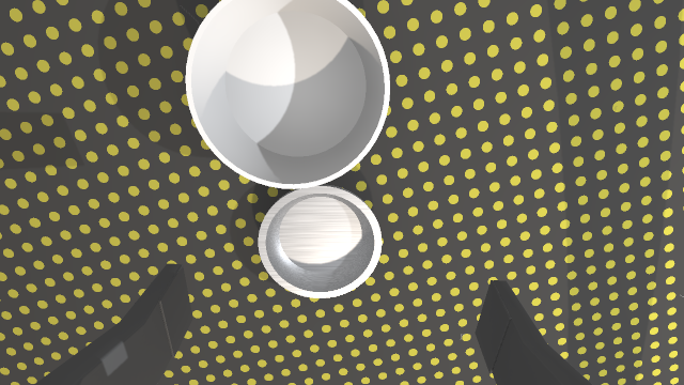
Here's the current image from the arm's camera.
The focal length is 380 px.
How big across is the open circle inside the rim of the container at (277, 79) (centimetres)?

9.7 cm

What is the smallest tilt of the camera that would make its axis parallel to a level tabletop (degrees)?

72°

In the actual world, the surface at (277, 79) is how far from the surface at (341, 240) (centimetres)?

11.5 cm

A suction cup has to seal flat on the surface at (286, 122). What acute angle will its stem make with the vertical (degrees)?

0°

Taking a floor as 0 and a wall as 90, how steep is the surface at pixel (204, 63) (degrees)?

85°

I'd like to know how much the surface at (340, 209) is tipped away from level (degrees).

2°

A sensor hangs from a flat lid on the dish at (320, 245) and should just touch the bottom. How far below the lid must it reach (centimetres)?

1.5 cm

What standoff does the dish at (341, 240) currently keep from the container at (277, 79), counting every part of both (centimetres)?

1.1 cm

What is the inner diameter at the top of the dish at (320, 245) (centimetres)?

7.2 cm

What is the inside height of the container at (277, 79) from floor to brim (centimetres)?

4.5 cm

